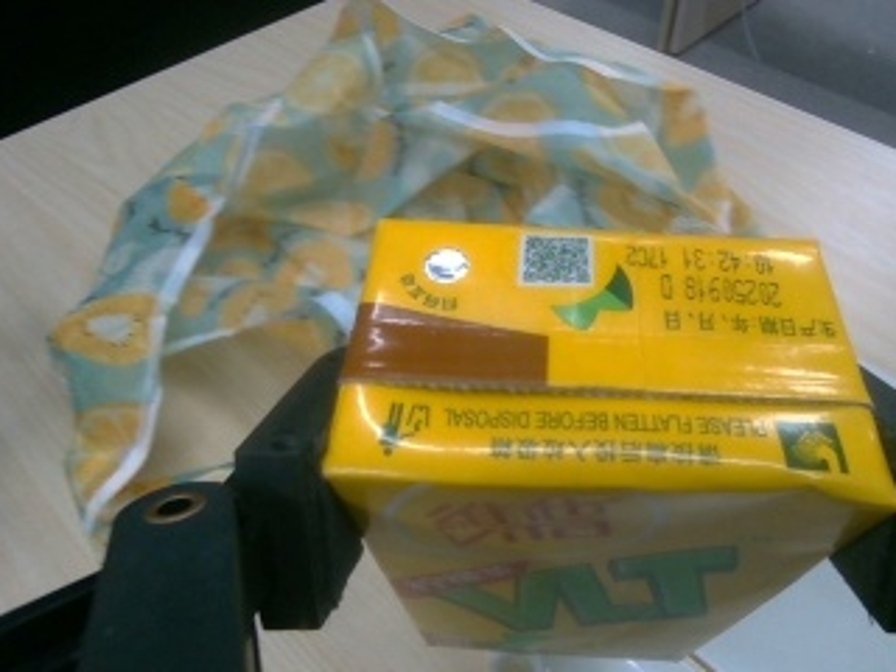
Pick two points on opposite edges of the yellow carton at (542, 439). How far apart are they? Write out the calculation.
Real span ~ 6.1 cm
Opposite edges: (333, 429), (884, 457)
Apparent span = sqrt((884 - 333)**2 + (457 - 429)**2) = 552 px
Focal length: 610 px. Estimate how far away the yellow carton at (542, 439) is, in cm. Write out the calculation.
Depth = focal length * real span / apparent span = 610 * 6.1 / 552 = 6.7 cm
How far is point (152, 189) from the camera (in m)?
0.327
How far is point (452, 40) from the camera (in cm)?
34.3
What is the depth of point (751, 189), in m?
0.380
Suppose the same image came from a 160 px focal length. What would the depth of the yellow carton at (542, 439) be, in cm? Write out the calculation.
Depth = focal length * real span / apparent span = 160 * 6.1 / 552 = 1.8 cm
